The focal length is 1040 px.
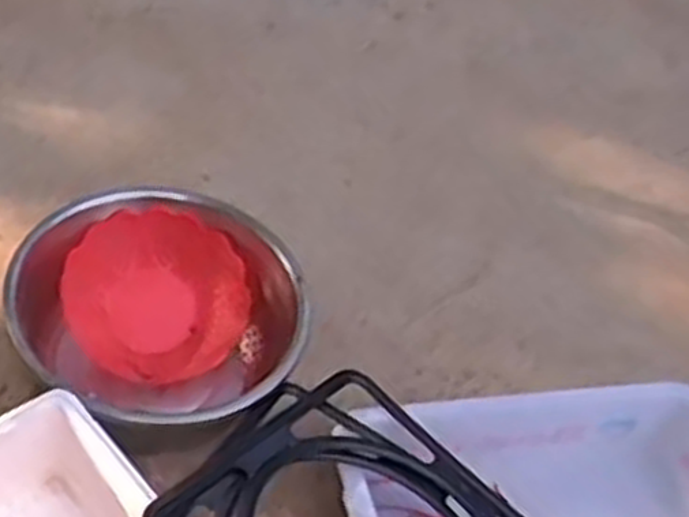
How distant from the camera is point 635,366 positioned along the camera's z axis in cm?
131.2

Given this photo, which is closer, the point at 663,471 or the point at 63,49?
the point at 663,471

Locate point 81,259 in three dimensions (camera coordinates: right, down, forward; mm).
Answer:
(-311, 1, 1196)

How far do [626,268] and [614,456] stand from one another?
333 mm

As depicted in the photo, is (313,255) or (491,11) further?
(491,11)

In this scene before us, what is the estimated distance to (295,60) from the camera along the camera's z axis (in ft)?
5.208

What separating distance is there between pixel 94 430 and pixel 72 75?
2.560 ft

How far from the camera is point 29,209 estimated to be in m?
1.297

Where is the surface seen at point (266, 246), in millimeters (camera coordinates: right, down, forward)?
(-90, -14, 1179)

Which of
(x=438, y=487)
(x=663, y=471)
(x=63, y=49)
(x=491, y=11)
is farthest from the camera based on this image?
(x=491, y=11)

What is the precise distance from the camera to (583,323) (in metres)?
1.338

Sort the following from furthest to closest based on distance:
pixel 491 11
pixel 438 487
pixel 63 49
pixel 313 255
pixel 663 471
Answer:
pixel 491 11 > pixel 63 49 > pixel 313 255 > pixel 663 471 > pixel 438 487

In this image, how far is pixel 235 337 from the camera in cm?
118.3

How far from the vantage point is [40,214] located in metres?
1.297

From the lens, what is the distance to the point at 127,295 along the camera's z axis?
1207mm

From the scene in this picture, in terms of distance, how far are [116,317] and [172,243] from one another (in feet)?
0.364

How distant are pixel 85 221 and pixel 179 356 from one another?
192 mm

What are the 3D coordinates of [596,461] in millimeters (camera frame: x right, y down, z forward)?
(265, 220, 1177)

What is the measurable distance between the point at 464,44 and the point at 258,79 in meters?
0.354

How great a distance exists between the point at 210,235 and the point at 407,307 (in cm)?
26.0

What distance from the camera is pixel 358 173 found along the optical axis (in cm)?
148.3

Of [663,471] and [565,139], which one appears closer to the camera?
[663,471]

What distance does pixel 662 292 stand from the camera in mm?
1411
